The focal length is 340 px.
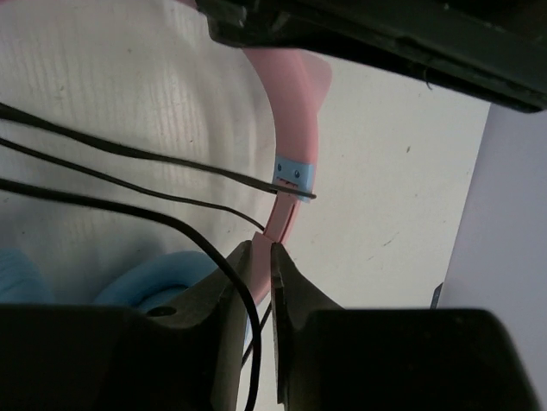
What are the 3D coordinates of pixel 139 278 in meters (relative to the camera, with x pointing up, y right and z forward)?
(-0.038, -0.070, 0.175)

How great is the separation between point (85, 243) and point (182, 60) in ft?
0.352

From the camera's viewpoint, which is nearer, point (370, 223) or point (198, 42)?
point (198, 42)

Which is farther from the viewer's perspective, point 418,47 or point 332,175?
point 332,175

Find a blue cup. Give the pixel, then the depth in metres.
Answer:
[162, 280], 0.175 metres

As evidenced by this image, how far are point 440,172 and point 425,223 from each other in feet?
0.234

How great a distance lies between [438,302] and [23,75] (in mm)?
682

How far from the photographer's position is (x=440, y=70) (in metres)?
0.086

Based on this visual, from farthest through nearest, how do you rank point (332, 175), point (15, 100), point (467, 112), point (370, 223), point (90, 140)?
point (467, 112), point (370, 223), point (332, 175), point (90, 140), point (15, 100)

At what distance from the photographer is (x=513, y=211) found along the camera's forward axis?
0.500 metres

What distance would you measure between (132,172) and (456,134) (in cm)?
41.4

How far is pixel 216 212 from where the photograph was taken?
22.1 cm

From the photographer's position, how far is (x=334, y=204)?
304 millimetres

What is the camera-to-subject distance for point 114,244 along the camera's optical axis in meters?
0.182

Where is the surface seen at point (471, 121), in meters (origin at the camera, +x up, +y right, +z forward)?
(0.114, 0.269, 0.456)

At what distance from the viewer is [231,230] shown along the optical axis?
9.22 inches

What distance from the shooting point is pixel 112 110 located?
6.36 inches

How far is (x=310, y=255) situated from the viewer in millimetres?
304
